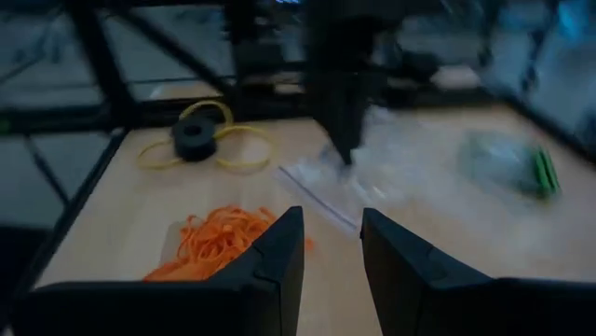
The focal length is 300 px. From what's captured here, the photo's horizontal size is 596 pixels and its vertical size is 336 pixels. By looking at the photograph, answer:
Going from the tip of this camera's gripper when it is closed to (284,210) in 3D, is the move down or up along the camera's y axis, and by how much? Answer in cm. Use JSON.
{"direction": "down", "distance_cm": 3.2}

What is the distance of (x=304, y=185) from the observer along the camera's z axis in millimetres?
413

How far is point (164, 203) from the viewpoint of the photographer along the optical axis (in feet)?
1.282

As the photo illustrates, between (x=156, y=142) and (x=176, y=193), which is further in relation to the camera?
(x=156, y=142)

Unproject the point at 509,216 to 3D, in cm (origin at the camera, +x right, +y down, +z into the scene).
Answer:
(25.7, 5.6, 36.8)

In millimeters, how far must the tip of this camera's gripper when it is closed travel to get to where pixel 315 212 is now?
269

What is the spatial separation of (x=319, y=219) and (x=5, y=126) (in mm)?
567

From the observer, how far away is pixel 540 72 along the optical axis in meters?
2.643

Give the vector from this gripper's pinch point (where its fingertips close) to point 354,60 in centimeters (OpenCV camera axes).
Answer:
(3.7, -11.3, 15.3)

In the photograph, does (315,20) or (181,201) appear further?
(181,201)

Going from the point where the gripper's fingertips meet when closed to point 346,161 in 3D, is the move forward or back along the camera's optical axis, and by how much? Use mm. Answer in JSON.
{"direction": "forward", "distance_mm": 154}

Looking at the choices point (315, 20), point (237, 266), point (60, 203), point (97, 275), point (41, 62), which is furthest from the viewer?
point (41, 62)

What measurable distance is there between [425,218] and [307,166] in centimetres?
17.3

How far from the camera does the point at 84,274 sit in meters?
0.312

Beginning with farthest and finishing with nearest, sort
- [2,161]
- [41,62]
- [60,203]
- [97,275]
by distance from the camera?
1. [41,62]
2. [2,161]
3. [60,203]
4. [97,275]

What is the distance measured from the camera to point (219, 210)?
1.221 ft

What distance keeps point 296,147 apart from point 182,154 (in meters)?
0.172

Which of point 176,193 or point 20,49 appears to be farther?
point 20,49

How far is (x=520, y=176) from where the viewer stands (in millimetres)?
416

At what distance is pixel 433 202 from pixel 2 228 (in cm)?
53.0

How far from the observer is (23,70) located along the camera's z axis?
2.574m

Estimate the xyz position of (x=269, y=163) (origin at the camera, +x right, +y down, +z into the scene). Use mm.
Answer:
(-45, -9, 452)

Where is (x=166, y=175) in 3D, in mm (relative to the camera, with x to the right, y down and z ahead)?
(-193, 7, 436)

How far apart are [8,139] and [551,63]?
3762 millimetres

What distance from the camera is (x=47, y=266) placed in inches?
12.60

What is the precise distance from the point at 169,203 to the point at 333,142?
0.800 feet

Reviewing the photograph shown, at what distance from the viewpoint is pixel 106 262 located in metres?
0.323
